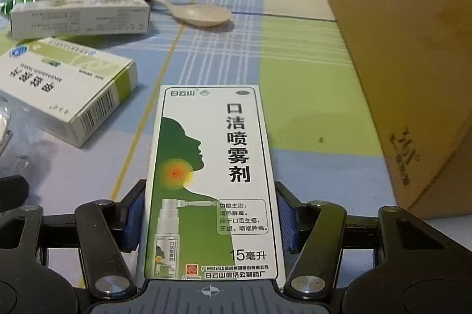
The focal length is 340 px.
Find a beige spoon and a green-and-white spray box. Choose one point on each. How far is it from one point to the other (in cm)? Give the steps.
Beige spoon: at (184, 7), depth: about 33.2 cm
Green-and-white spray box: at (211, 179), depth: about 13.1 cm
Gap across the image: about 13.3 cm
Depth gap = 33.2 - 13.1 = 20.1 cm
Distance = sqrt(gap across the image^2 + depth gap^2) = sqrt(13.3^2 + 20.1^2) = 24.1 cm
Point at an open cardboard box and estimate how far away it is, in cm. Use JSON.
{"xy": [434, 50], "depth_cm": 13.7}
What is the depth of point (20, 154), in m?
0.184
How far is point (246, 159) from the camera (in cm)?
13.7
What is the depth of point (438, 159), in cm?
13.1
